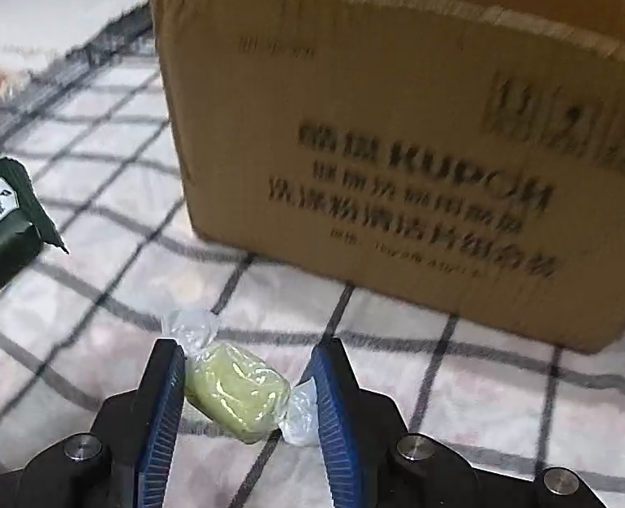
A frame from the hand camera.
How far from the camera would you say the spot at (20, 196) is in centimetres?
It's 12.0 cm away.
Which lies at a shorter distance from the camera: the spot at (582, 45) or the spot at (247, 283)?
I'd say the spot at (582, 45).
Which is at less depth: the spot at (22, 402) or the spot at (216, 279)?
the spot at (22, 402)
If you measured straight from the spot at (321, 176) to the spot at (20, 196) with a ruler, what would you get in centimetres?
12.3 cm
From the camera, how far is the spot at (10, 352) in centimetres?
I'd say 21.8 cm.
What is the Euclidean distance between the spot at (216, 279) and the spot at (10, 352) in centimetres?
Straight line: 11.6 cm.
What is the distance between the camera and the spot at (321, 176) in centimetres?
It's about 20.8 cm away.
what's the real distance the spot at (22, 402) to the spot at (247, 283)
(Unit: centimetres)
Roughly 12.9 cm.
